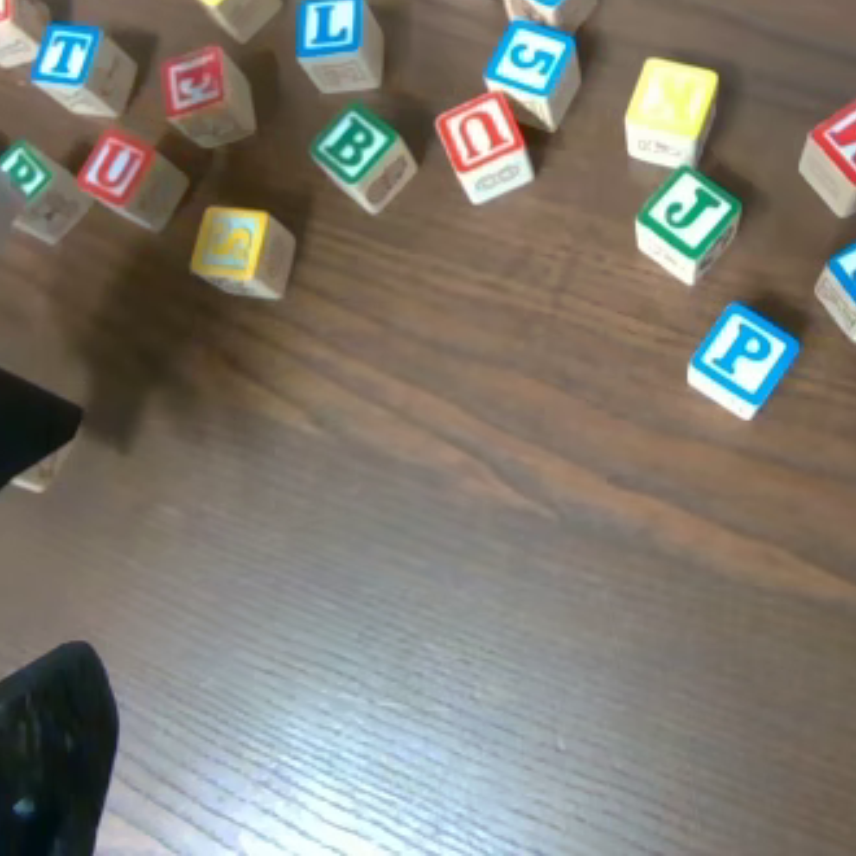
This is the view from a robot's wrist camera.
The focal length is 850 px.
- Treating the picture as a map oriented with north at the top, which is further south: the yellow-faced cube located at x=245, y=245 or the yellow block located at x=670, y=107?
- the yellow-faced cube
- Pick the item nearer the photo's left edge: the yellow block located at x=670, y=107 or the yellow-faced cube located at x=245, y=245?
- the yellow-faced cube
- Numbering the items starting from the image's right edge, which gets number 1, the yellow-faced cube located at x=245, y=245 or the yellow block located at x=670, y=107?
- the yellow block
